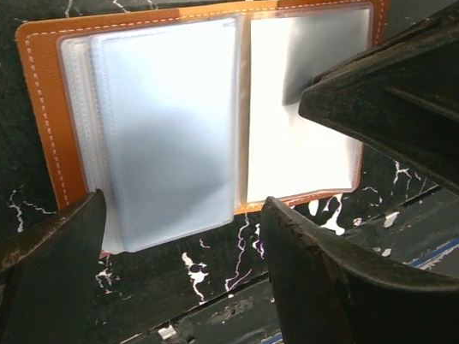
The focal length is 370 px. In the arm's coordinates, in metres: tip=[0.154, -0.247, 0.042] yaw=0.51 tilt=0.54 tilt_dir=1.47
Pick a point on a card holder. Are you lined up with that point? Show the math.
Card holder: pixel (163, 86)
Going straight down, the gripper lands at: (169, 185)
Error right in the image ≈ -0.001 m
Error up in the image ≈ 0.044 m
Image right, in the arm's axes = (cos(yaw), sin(yaw)) = (cos(0.51), sin(0.51)) = (0.873, 0.488)
Image up, in the arm's axes = (-sin(yaw), cos(yaw)) = (-0.488, 0.873)
Move = error right × image right + error up × image up = -0.001 × (0.873, 0.488) + 0.044 × (-0.488, 0.873) = (-0.022, 0.038) m
Target = tip + move = (0.154, -0.247) + (-0.022, 0.038) = (0.132, -0.209) m
Length of the move = √((-0.022)² + 0.038²) = 0.044 m
Lined up (within 0.02 m)? 0.044 ≥ 0.02, so no
